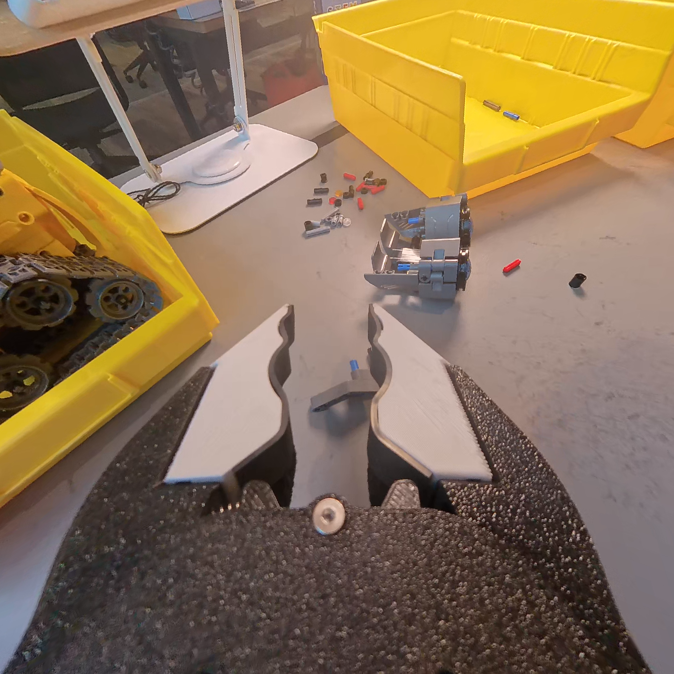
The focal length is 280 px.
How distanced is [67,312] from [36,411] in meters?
0.075

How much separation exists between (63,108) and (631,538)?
92.61 inches

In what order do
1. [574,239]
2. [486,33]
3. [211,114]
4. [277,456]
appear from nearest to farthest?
[277,456] → [574,239] → [486,33] → [211,114]

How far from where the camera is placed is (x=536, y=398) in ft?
0.559

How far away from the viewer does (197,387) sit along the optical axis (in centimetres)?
8.6

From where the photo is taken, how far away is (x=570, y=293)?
0.685 feet

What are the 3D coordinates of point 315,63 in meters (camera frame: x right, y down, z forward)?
(-0.131, -1.633, 1.690)

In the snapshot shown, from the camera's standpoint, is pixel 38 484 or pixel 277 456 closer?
pixel 277 456

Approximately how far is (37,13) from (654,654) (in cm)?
46.2

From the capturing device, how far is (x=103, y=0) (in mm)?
195

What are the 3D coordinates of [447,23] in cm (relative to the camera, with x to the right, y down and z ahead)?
(15.1, -42.9, 38.7)

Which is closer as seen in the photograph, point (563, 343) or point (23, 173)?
point (563, 343)

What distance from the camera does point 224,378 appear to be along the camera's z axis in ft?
0.292

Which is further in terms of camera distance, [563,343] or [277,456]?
[563,343]

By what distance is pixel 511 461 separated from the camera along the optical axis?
0.066 metres

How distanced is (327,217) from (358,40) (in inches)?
6.52

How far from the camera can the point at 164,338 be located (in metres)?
0.167

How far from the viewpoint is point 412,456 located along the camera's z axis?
0.219 ft

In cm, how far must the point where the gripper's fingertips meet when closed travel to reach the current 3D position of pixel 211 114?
249.7

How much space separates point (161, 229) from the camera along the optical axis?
0.988ft

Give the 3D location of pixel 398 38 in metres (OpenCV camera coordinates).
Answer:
(0.081, -0.397, 0.375)

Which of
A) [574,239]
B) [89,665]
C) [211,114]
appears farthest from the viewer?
[211,114]

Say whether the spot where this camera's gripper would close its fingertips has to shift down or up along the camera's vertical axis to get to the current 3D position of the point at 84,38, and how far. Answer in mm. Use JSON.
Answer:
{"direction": "up", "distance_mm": 215}

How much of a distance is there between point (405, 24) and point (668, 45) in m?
0.284

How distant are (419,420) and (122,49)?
4.695 m

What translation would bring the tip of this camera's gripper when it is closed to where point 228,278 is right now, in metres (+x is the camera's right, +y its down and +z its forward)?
(-0.098, -0.038, 0.103)

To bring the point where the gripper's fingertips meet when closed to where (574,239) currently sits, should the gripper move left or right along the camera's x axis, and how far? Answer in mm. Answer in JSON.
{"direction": "right", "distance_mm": 200}
